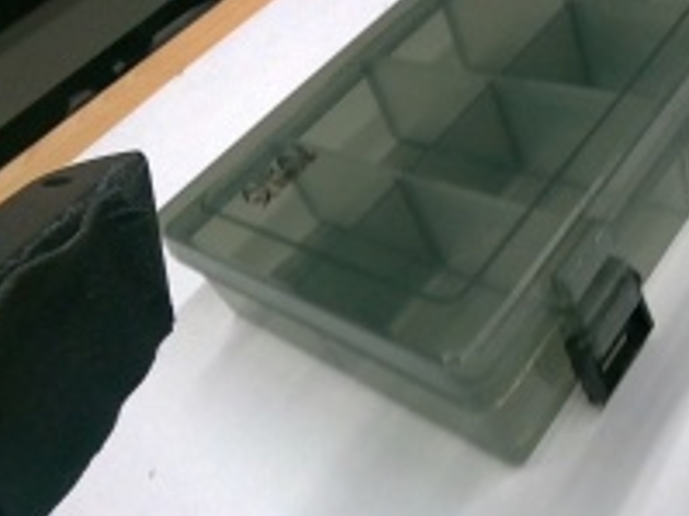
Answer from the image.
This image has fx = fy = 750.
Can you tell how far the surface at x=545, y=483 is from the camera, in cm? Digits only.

18.1

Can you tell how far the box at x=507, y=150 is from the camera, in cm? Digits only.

25.0

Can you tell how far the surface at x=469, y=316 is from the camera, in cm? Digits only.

16.2

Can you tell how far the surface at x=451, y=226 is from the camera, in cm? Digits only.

21.9

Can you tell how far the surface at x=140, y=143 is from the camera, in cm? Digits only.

39.6

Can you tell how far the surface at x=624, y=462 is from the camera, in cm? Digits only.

17.6

